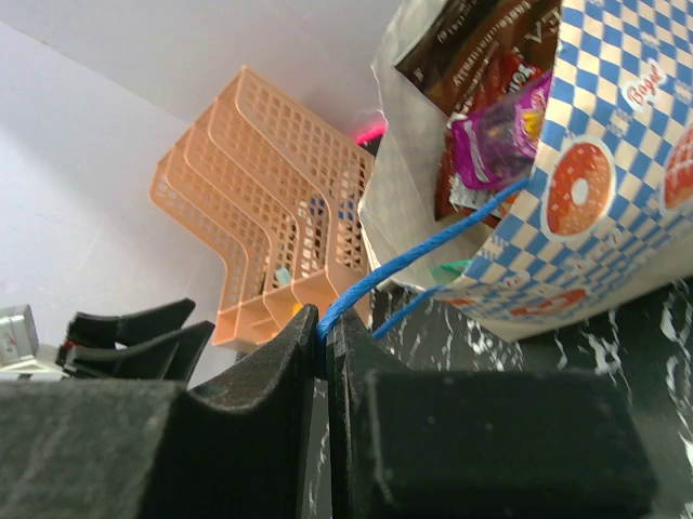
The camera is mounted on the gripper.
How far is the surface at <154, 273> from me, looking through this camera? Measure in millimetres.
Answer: 831 millimeters
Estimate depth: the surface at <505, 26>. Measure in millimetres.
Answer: 413 millimeters
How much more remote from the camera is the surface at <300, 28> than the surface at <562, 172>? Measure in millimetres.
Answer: 396 millimeters
